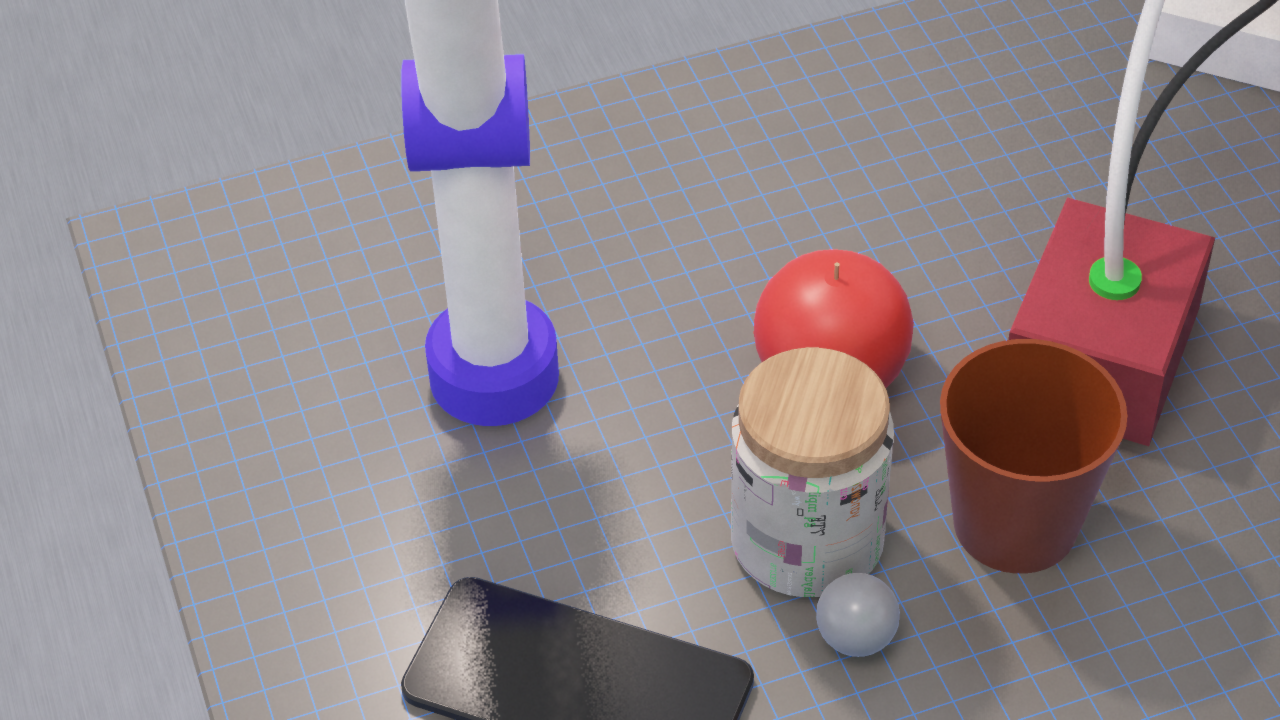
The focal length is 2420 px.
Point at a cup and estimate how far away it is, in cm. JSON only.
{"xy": [1030, 434], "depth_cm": 121.2}
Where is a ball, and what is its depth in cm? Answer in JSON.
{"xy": [857, 614], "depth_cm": 113.8}
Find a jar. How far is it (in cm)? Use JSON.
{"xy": [810, 470], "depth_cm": 111.2}
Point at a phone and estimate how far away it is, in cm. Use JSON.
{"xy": [562, 664], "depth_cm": 115.7}
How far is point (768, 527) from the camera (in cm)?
115.1
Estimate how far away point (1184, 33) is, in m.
1.413
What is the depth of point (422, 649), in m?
1.165
